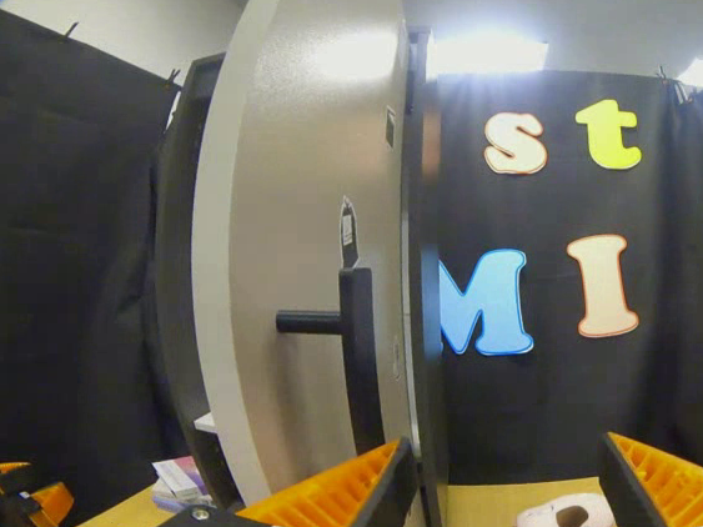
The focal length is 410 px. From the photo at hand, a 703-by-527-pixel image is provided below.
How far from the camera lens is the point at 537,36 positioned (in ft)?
6.744

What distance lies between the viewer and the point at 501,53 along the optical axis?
225.7 centimetres

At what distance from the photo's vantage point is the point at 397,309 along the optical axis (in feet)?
1.275

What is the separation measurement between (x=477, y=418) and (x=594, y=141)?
0.869m

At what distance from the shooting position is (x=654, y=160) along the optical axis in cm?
79.3

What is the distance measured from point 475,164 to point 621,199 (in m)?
0.394

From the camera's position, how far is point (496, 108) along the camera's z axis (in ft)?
3.259

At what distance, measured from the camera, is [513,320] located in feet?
2.799

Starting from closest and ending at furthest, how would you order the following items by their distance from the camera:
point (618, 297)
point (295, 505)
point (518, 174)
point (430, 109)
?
1. point (295, 505)
2. point (430, 109)
3. point (618, 297)
4. point (518, 174)

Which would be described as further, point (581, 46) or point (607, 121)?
point (581, 46)

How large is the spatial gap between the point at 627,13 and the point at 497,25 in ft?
2.808

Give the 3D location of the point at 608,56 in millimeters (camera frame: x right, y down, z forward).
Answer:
(1605, -1670, 1992)

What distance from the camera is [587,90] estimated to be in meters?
0.914

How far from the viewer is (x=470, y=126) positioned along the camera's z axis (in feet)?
3.290

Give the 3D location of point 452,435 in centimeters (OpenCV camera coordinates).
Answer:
(20.9, 46.2, 85.1)

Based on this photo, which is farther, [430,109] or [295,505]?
[430,109]

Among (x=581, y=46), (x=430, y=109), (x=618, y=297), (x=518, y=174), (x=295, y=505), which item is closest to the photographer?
(x=295, y=505)

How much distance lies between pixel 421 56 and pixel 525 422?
859 millimetres

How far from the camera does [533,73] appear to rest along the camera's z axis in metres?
0.984

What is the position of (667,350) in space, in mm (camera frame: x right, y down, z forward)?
(705, 241, 690)

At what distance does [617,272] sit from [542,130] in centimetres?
48.3

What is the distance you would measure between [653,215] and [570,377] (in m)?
0.509

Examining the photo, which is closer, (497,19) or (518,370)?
(518,370)
